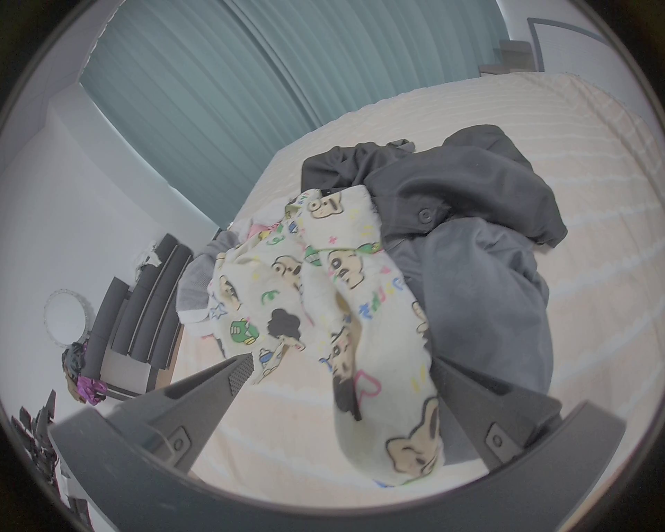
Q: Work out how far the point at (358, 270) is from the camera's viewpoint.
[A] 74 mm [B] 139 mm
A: [B]
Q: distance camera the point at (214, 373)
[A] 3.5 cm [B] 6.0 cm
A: [B]
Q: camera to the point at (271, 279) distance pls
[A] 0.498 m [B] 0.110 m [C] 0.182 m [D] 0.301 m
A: [C]
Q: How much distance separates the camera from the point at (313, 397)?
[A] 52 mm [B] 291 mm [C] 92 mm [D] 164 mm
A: [D]
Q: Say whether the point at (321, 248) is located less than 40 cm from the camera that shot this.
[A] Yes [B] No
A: [A]
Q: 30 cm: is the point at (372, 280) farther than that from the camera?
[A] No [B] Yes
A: [A]
